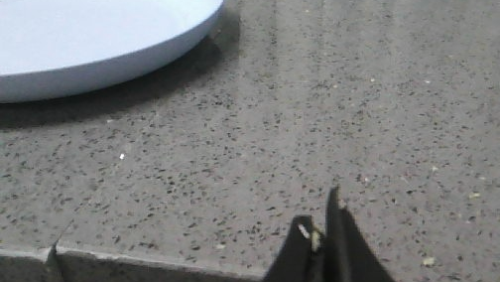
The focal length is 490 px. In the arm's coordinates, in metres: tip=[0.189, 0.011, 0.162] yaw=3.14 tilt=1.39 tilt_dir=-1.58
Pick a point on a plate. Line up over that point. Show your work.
Plate: pixel (88, 21)
Going straight down, the gripper lands: below the image
Gap right in the image ≈ -0.171 m
Gap up in the image ≈ 0.266 m
Image right, in the arm's axes = (cos(yaw), sin(yaw)) = (cos(3.14), sin(3.14)) = (-1.000, 0.002)
Image up, in the arm's axes = (-sin(yaw), cos(yaw)) = (-0.002, -1.000)
Move = gap right * image right + gap up * image up = -0.171 * (-1.000, 0.002) + 0.266 * (-0.002, -1.000) = (0.170, -0.266) m
Target = tip + move = (0.189, 0.011) + (0.170, -0.266) = (0.359, -0.255) m
Distance to move = sqrt(0.170^2 + (-0.266)^2) = 0.316 m
Lined up before moving (within 0.02 m)? 0.316 >= 0.02, so no
